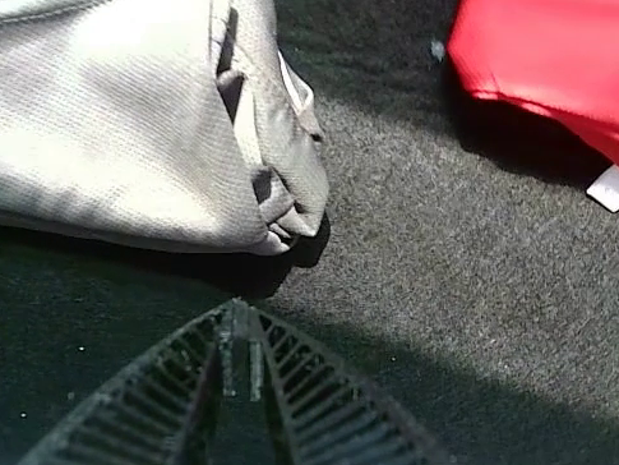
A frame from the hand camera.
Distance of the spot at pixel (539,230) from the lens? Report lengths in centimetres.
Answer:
23.1cm
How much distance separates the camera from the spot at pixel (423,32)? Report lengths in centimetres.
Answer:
22.1cm
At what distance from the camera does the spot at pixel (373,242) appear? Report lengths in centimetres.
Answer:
22.0cm
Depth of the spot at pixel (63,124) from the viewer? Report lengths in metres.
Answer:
0.173m
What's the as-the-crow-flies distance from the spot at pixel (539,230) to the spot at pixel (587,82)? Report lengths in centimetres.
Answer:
5.9cm
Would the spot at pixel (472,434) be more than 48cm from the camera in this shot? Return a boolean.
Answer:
false
